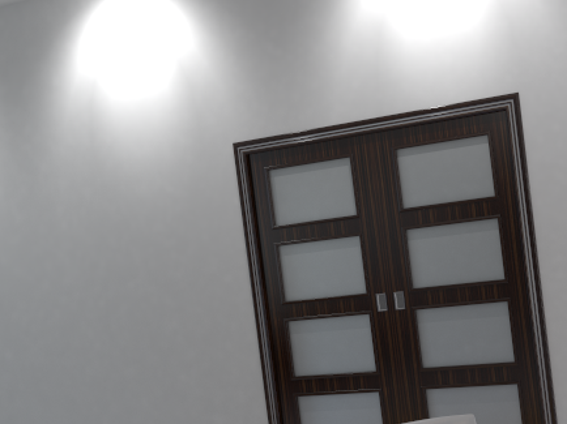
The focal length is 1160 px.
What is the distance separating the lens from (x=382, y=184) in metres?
6.51

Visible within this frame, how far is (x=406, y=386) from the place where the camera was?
21.2ft

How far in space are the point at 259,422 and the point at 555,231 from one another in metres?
2.15

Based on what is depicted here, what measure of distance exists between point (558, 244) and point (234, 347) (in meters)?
2.09

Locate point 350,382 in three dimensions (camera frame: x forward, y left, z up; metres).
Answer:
(6.64, -0.39, -0.99)

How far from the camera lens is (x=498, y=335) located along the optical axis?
20.4ft

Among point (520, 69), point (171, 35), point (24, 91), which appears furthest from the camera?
point (24, 91)

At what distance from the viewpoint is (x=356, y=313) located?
6.60 m

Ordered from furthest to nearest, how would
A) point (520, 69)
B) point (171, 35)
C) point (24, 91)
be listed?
1. point (24, 91)
2. point (171, 35)
3. point (520, 69)

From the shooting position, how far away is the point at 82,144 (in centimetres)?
747

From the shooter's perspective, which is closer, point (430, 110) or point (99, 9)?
point (430, 110)

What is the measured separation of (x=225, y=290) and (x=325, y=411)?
3.14ft

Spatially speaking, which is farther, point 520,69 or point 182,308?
point 182,308

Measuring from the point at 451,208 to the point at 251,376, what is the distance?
1.62m

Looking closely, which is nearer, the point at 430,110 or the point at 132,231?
the point at 430,110

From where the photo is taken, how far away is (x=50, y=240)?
7.63 meters

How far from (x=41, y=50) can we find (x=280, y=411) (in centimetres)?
281

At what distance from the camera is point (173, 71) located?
23.4 feet

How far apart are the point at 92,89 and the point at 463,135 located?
2491 millimetres

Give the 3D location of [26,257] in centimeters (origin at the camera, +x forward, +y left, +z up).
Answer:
(773, 170, -31)

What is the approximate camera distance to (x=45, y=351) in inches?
303

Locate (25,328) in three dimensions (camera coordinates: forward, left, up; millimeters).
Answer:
(7764, 1725, -780)

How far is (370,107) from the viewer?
6503 mm
